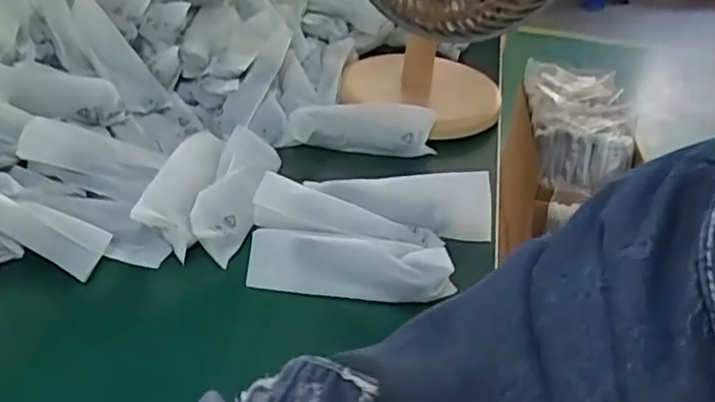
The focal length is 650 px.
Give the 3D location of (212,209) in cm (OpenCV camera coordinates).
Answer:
(-11.5, 0.7, 51.8)

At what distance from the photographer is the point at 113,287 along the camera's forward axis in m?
0.520

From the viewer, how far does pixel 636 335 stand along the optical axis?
0.639 feet

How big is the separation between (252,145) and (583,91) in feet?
4.144

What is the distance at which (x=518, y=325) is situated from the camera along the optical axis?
0.724 feet

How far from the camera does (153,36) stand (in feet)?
2.181

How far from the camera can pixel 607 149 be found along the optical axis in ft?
4.607

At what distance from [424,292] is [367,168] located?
0.230 m

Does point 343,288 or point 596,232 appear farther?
point 343,288

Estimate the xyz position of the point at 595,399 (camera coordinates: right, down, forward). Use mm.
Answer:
(74, 62, 203)

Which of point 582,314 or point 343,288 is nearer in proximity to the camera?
point 582,314

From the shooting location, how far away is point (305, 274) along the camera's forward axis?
0.491 meters

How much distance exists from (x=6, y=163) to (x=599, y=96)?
1384 millimetres

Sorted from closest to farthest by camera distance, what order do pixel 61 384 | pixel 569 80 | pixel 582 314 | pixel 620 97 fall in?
pixel 582 314
pixel 61 384
pixel 620 97
pixel 569 80

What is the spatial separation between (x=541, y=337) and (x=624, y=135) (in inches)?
52.89

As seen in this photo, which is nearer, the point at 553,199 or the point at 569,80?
the point at 553,199

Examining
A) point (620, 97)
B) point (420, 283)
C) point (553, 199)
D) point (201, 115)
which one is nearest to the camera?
point (420, 283)

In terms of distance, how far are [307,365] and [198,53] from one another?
1.680 feet

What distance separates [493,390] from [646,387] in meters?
0.046

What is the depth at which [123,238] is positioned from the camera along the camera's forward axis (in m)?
0.508

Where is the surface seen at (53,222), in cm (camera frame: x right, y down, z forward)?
(-22.6, 1.6, 48.3)

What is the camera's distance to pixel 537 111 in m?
1.581

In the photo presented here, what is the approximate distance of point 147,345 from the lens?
54.3 cm
